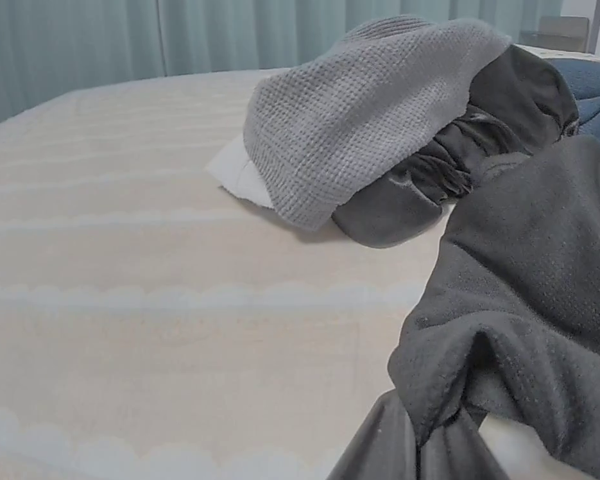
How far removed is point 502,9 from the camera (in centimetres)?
103.6

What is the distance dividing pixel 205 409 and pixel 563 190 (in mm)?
159

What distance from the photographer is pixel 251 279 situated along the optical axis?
0.170 m

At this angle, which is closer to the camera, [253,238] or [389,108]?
[389,108]

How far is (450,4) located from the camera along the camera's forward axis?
106.4 centimetres

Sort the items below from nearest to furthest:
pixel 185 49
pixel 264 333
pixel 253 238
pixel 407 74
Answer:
pixel 264 333 < pixel 407 74 < pixel 253 238 < pixel 185 49

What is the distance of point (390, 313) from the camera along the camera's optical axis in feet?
0.454

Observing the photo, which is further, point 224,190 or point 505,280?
point 224,190

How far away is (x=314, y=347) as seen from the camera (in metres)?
0.131

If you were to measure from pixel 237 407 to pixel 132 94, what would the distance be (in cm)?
91.9

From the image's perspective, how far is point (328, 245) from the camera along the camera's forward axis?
0.186 meters

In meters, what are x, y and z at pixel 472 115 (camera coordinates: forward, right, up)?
(0.204, 0.117, 0.090)

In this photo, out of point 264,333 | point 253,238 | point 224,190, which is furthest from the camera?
point 224,190

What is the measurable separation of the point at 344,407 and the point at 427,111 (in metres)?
0.155

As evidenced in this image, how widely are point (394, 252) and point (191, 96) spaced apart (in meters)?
0.620

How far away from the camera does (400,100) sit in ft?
0.543

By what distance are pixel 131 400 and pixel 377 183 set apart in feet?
0.474

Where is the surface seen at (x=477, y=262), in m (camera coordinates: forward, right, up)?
(0.128, 0.074, -0.010)

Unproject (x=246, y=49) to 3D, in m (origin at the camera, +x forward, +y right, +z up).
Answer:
(1.306, -0.260, 0.773)

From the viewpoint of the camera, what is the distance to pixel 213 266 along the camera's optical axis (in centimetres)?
18.2

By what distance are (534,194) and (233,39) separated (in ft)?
4.860

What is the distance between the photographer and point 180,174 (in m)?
0.292

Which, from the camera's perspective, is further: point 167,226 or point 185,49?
point 185,49
